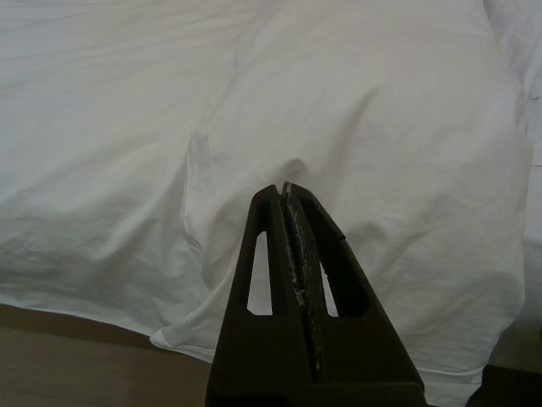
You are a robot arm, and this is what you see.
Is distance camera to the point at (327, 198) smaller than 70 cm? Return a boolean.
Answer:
true
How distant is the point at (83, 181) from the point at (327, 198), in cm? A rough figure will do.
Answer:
25 cm
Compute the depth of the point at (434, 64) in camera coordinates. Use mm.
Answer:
350 mm
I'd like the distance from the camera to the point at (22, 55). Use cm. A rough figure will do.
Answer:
53 cm
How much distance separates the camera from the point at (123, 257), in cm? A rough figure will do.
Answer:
41 cm
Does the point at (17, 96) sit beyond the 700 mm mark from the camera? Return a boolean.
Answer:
false
